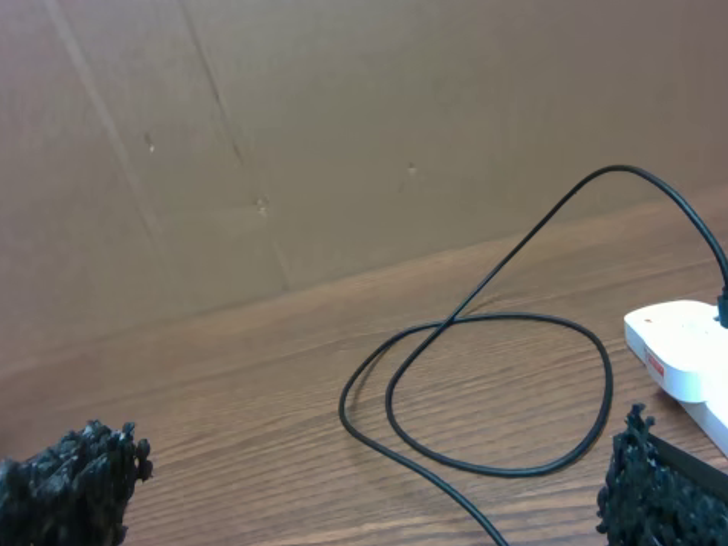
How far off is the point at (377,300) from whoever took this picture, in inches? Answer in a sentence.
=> The estimated depth of the point at (377,300) from the camera is 22.2 inches.
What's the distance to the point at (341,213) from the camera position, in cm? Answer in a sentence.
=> In this image, the depth of the point at (341,213) is roughly 61.8 centimeters.
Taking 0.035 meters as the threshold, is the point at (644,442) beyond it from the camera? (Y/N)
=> Y
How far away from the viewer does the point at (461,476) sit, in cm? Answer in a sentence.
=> The point at (461,476) sits 31.4 centimeters from the camera.
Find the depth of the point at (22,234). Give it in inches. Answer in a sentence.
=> Measured from the camera, the point at (22,234) is 25.4 inches away.
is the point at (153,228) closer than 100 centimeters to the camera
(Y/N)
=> Y
